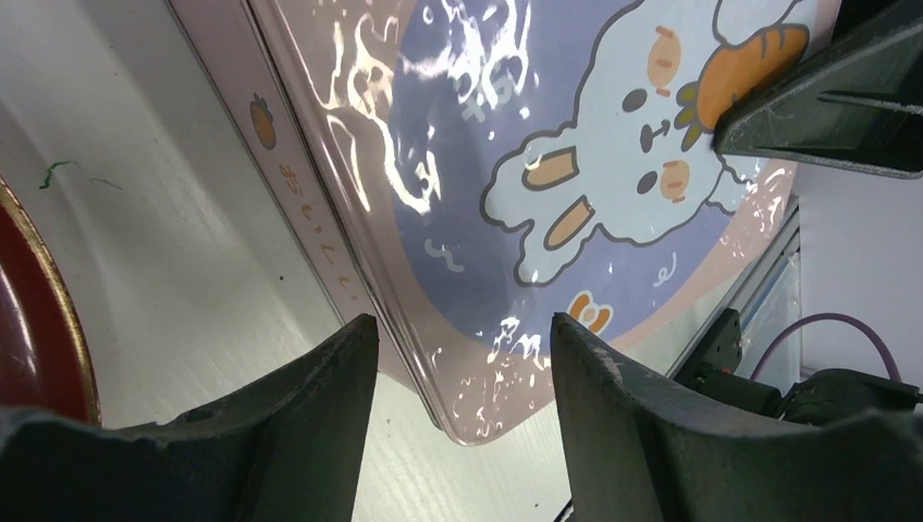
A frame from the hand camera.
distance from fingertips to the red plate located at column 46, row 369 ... 11.3cm
